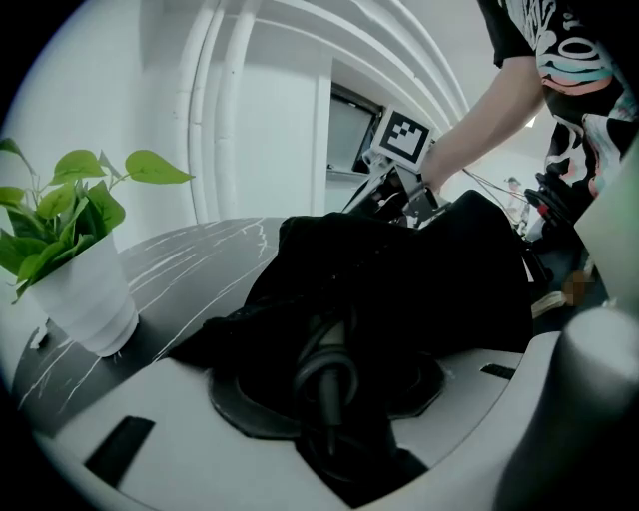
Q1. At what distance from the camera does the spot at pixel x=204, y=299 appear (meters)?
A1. 0.146 m.

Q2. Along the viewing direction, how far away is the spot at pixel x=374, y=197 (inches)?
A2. 7.8 in.

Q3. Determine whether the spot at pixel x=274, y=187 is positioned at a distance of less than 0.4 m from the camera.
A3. Nope.

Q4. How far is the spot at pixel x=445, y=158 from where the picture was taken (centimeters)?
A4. 15.5 cm.

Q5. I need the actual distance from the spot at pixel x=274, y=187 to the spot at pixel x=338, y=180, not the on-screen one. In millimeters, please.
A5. 844 mm.

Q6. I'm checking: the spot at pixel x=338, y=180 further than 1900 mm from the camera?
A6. Nope.

